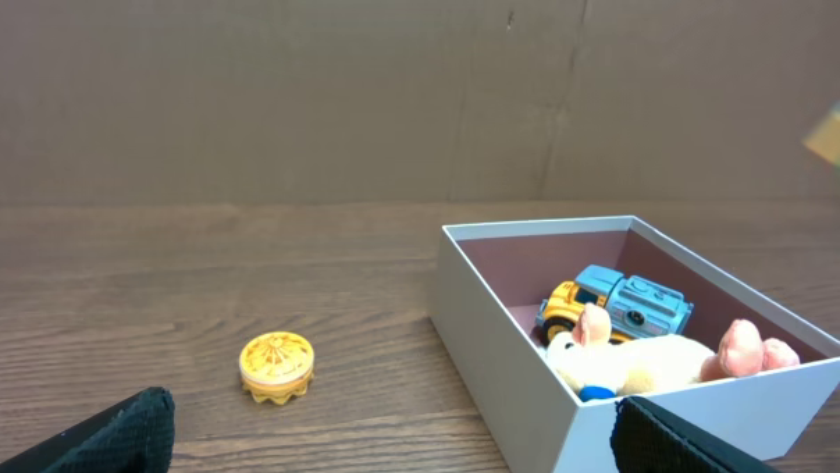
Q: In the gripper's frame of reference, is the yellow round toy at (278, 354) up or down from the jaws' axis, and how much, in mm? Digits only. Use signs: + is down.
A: 132
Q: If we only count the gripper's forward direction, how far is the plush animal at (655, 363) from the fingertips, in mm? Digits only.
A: 157
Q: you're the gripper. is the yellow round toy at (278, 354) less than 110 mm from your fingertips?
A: nope
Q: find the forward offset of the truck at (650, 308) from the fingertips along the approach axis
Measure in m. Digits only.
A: 0.208
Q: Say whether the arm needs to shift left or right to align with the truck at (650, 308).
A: right
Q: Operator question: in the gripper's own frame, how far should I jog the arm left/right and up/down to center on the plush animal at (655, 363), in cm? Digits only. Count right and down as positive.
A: (16.7, 11.9)
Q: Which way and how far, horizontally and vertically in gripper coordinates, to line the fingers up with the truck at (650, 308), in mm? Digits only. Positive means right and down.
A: (187, 110)
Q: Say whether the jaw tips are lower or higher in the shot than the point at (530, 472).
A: higher
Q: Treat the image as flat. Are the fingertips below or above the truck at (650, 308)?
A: below
